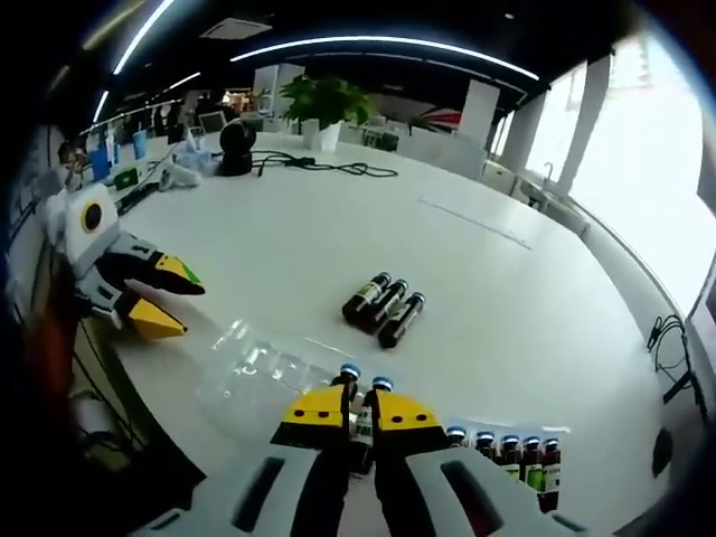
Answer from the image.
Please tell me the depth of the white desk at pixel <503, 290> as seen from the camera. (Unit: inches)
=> 11.7
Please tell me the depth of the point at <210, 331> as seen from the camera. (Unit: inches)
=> 6.5
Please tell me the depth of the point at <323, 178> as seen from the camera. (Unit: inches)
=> 20.6
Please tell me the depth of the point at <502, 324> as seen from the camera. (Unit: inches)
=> 9.5
